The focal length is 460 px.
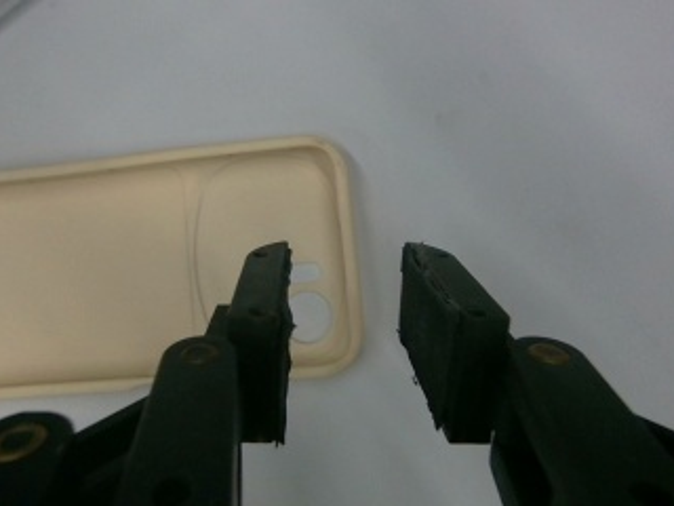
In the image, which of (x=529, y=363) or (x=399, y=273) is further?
(x=399, y=273)

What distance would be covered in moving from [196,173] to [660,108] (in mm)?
162

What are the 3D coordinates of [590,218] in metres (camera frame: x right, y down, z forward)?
(0.086, -0.012, 0.162)

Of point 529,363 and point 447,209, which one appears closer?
point 529,363

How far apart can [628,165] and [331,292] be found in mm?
110

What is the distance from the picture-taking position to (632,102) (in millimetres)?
163

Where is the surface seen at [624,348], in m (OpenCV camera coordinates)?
(0.097, 0.032, 0.160)

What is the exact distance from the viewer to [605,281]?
0.529 feet

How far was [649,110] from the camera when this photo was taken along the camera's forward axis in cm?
16.3

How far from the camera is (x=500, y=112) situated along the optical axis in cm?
16.3

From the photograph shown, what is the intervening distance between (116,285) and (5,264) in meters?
0.044

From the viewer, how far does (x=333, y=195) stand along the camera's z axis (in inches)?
6.40

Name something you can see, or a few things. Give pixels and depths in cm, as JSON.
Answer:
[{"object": "beige phone case", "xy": [62, 268], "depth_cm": 16.1}]

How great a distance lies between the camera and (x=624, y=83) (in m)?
0.164

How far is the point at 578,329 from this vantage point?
0.161 metres

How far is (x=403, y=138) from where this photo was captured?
0.535 ft

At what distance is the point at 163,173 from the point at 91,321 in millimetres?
60
